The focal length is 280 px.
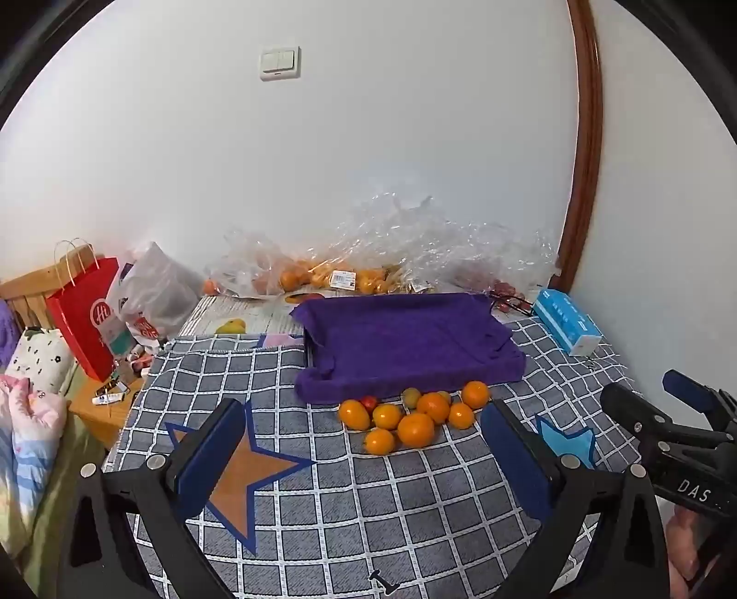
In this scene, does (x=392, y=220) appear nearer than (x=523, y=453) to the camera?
No

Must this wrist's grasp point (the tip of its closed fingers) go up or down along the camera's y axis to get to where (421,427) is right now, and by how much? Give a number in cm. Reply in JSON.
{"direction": "down", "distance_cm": 8.4}

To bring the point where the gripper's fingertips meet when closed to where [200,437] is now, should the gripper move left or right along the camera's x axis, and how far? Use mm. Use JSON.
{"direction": "left", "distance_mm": 52}

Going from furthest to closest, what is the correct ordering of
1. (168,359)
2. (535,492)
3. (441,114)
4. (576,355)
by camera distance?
(441,114) > (576,355) > (168,359) > (535,492)

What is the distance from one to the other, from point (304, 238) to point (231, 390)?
40.2cm

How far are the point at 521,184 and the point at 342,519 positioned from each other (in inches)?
30.54

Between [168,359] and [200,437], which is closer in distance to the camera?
[200,437]

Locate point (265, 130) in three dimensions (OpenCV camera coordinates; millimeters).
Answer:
(-213, -411, 482)

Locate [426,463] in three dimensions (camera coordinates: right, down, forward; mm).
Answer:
(70, 161, 286)

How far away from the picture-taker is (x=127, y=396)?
500 millimetres

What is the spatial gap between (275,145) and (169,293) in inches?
16.24

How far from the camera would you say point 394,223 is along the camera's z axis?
0.582 m

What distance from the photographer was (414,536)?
214 mm

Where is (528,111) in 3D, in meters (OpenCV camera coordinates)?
(0.409, -0.520, 0.467)

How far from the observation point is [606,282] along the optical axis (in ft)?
1.781

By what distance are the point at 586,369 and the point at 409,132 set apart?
23.72 inches

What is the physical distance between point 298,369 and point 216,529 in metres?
0.251

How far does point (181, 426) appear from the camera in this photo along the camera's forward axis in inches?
11.49

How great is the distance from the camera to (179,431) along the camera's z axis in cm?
28.5

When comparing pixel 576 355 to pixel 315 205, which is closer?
pixel 576 355

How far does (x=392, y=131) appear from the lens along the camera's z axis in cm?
50.9

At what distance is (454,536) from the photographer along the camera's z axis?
21.2 cm

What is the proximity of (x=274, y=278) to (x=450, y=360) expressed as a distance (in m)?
0.357

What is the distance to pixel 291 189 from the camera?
56.6 centimetres

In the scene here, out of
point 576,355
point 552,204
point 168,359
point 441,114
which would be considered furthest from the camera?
point 552,204

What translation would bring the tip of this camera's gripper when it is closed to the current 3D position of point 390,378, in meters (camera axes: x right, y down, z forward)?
(0.034, 0.039, 0.223)

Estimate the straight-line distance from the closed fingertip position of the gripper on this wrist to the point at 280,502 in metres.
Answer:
0.203
